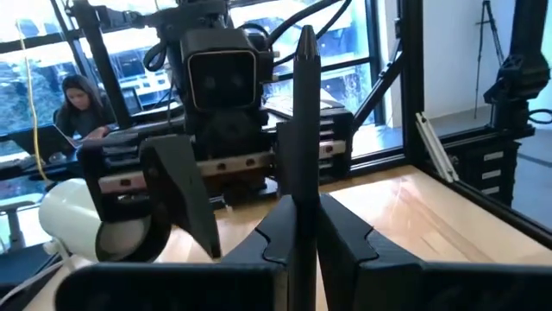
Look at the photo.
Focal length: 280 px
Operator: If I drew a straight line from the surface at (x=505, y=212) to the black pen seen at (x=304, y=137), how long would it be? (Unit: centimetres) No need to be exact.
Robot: 45 cm
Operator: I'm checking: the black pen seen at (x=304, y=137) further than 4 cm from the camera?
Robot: yes
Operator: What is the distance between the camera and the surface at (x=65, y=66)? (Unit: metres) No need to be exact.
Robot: 2.48 m
